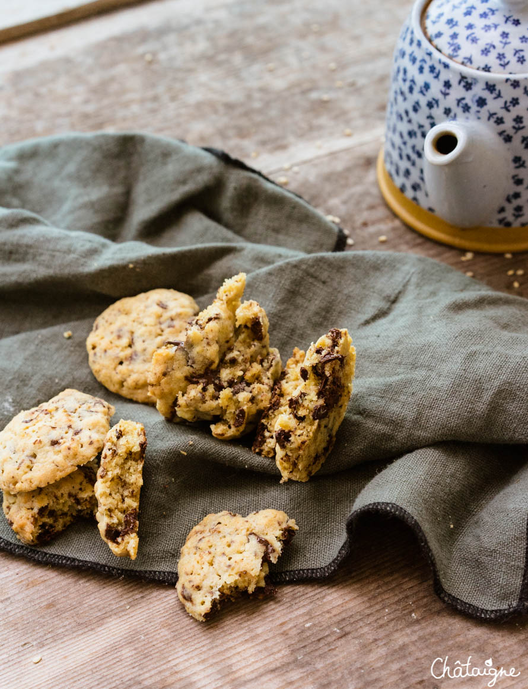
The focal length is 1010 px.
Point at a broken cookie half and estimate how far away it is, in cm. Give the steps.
Pixel: (219, 366)
Edges: (194, 420), (244, 274)
Size in pixels = √((244 − 194)² + (420 − 274)²) = 154 px
Actual size ≈ 6.5 cm
Distance = focal length × actual size / size in pixels = 1010 × 6.5 / 154 = 42.6 cm
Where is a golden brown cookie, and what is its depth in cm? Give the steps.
Pixel: (308, 407)
Edges: (282, 481), (344, 329)
Size in pixels = √((344 − 282)² + (481 − 329)²) = 164 px
Actual size ≈ 6.6 cm
Distance = focal length × actual size / size in pixels = 1010 × 6.6 / 164 = 40.6 cm
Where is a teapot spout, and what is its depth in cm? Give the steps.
Pixel: (465, 172)
Edges: (455, 121), (473, 226)
Size in pixels = √((473 − 455)² + (226 − 121)²) = 107 px
Actual size ≈ 4.6 cm
Distance = focal length × actual size / size in pixels = 1010 × 4.6 / 107 = 43.4 cm
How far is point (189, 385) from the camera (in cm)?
42.5
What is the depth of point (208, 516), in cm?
42.2
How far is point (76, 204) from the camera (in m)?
0.532
